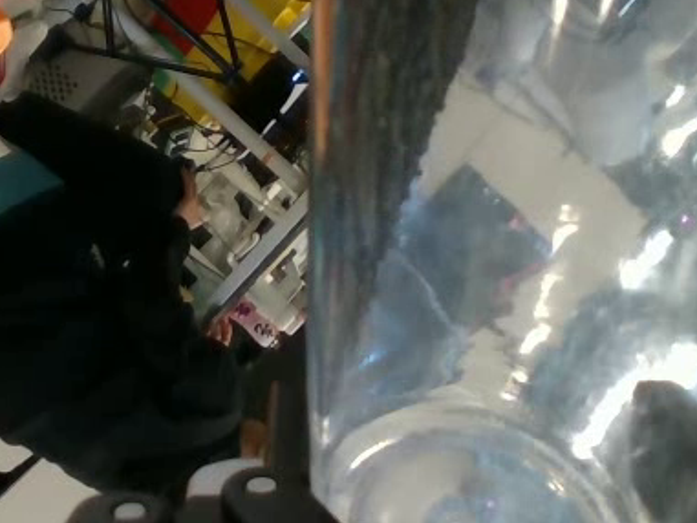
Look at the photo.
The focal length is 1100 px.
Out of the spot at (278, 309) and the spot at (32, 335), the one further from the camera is the spot at (278, 309).
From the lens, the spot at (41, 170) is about 7.5 feet away.
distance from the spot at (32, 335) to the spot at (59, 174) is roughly 1.3 feet
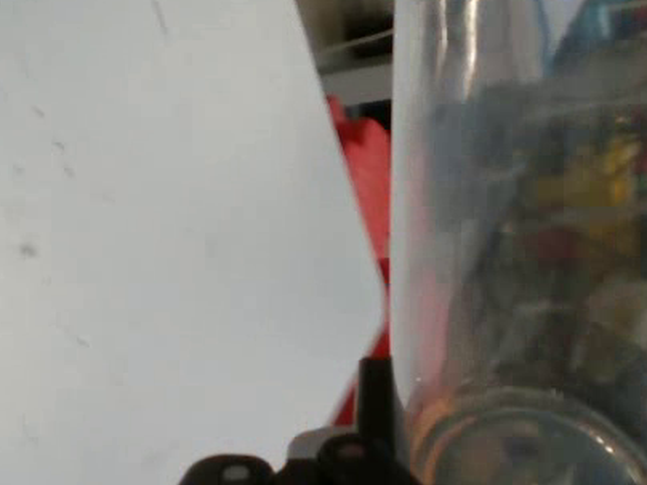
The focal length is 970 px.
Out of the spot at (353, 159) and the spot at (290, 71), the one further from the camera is the spot at (353, 159).
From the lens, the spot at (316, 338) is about 2.2 feet away.
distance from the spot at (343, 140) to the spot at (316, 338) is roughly 0.8 feet
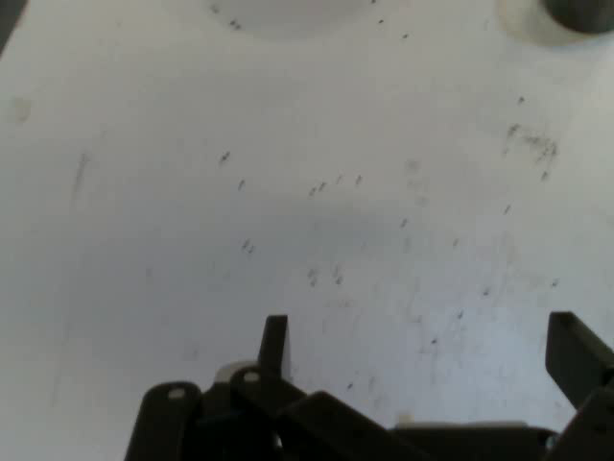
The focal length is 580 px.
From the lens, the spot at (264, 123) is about 1.4 feet away.
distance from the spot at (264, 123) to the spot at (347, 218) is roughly 0.3 feet
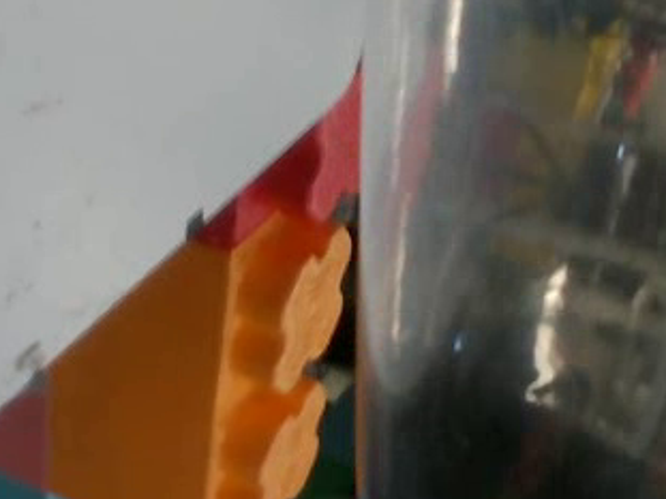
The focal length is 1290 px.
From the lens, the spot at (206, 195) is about 1.8 feet away.
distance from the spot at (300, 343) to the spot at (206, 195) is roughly 1.3 feet
